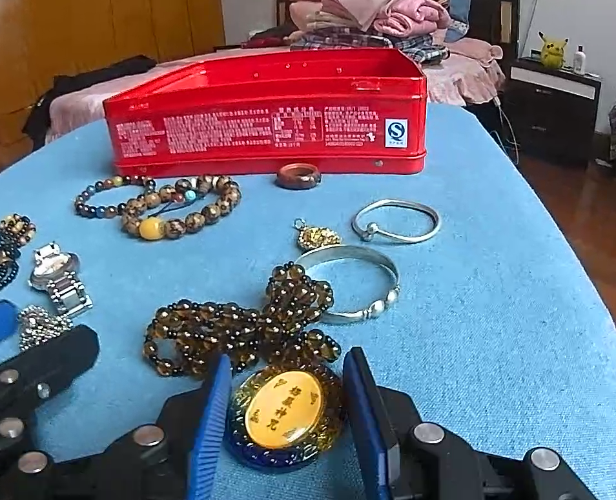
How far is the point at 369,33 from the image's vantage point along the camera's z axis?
4.245 ft

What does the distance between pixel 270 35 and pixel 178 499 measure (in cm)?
286.0

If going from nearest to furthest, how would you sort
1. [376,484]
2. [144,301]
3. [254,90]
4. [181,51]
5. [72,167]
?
[376,484]
[144,301]
[254,90]
[72,167]
[181,51]

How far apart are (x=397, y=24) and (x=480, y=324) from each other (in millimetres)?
1377

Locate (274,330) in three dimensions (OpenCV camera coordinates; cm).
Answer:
(-1.1, 2.7, 13.0)

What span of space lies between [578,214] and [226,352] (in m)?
1.569

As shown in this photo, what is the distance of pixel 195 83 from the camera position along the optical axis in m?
0.432

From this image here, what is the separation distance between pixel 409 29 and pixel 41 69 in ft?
9.057

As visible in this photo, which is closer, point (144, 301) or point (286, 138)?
point (144, 301)

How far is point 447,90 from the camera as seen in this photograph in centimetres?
146.3

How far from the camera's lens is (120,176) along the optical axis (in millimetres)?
285

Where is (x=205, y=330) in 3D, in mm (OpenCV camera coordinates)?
(-35, 28, 132)

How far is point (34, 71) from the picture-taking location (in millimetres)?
2322

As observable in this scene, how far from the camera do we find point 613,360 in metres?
0.116

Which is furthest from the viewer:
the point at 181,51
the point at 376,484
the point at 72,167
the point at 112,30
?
the point at 181,51

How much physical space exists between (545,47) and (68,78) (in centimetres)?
229.9

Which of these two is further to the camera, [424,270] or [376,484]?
[424,270]

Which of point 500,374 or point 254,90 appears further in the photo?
point 254,90

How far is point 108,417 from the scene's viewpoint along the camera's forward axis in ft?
0.370

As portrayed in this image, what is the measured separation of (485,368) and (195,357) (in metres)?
0.100

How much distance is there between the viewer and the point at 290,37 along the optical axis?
2.341m

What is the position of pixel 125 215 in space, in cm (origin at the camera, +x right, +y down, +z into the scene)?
(-11.0, -2.2, 22.2)

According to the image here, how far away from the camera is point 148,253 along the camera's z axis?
199mm
